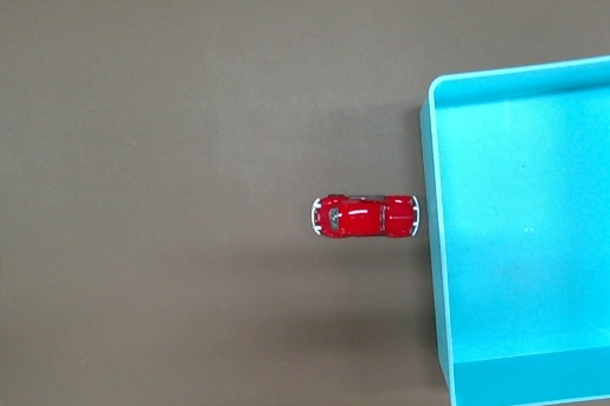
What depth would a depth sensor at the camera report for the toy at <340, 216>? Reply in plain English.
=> It's roughly 482 millimetres from the lens.
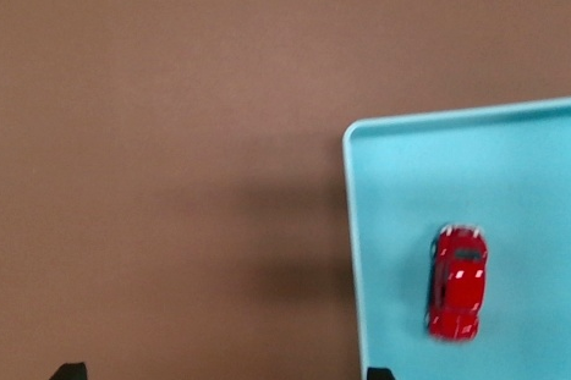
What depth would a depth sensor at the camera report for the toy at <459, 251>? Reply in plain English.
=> It's roughly 423 millimetres from the lens.
